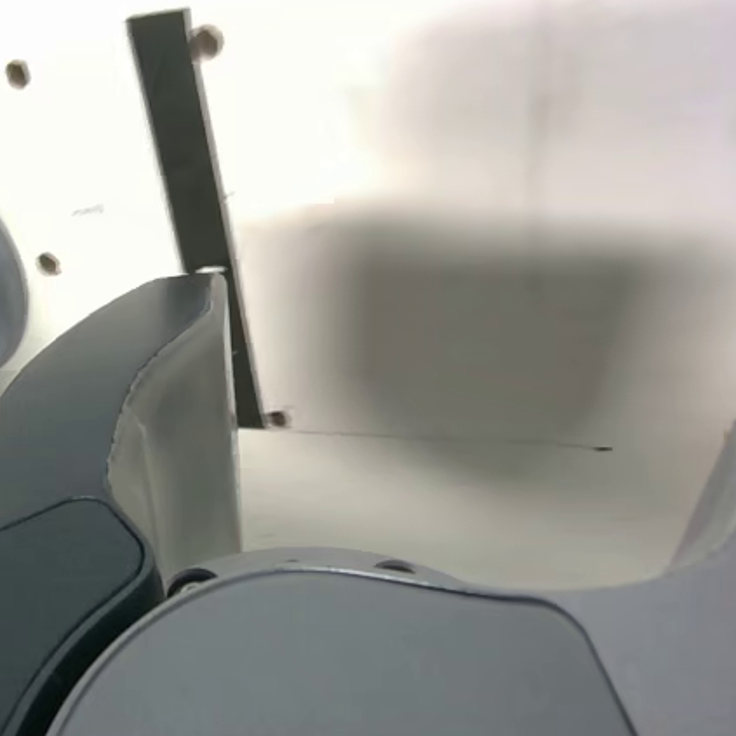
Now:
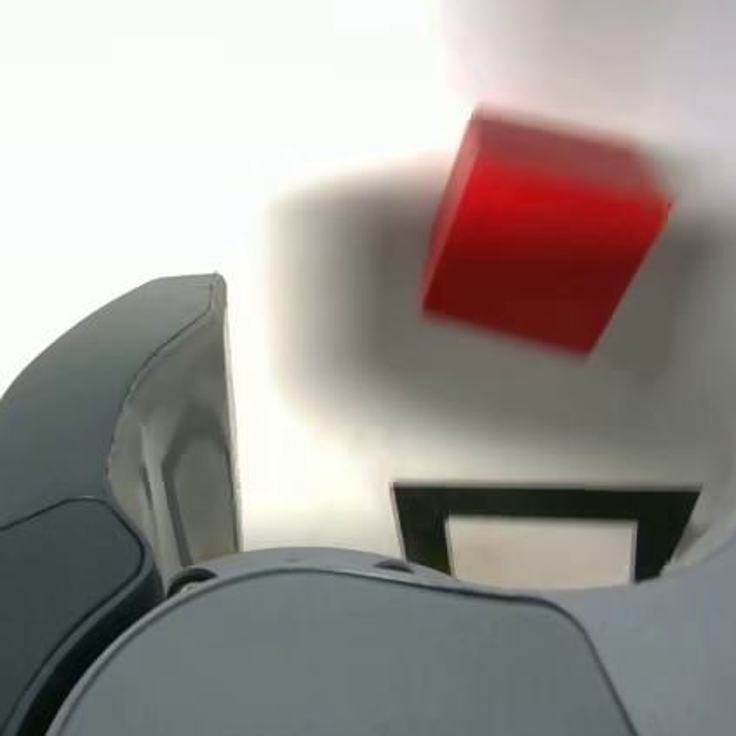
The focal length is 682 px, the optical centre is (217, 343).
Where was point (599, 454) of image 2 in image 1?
out of view
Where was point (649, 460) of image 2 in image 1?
out of view
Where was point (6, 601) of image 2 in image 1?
on the gripper
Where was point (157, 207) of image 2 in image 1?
out of view
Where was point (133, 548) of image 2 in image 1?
on the gripper
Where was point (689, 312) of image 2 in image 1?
out of view
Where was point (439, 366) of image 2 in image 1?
out of view
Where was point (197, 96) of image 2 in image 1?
out of view
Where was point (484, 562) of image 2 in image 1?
out of view
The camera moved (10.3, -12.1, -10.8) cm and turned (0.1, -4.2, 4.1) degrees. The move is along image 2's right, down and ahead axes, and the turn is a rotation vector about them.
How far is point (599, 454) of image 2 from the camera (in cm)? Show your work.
Same point in image 1: out of view, so can't triangulate
Depth by eye: about 21.7 cm
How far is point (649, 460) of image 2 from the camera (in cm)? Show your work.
Same point in image 1: out of view, so can't triangulate
Depth by eye: about 21.3 cm
